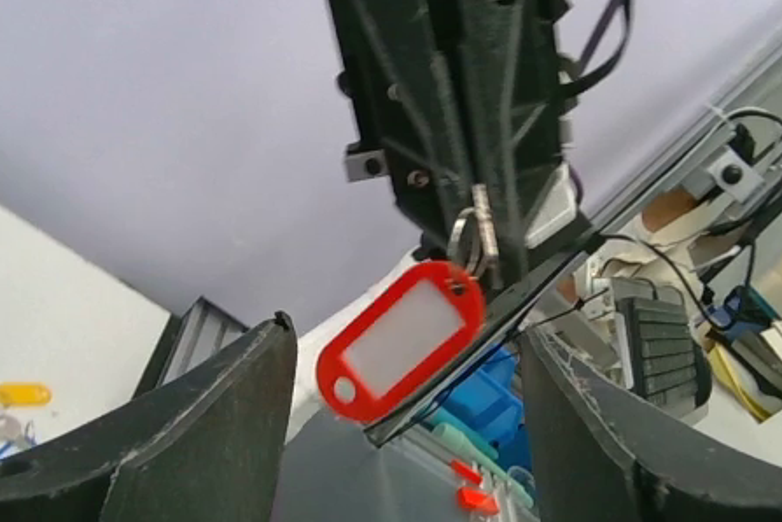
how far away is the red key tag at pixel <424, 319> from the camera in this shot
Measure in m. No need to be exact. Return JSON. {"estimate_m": 0.17}
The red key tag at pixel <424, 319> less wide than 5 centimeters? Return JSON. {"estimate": true}
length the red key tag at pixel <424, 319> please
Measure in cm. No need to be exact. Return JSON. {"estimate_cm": 5}
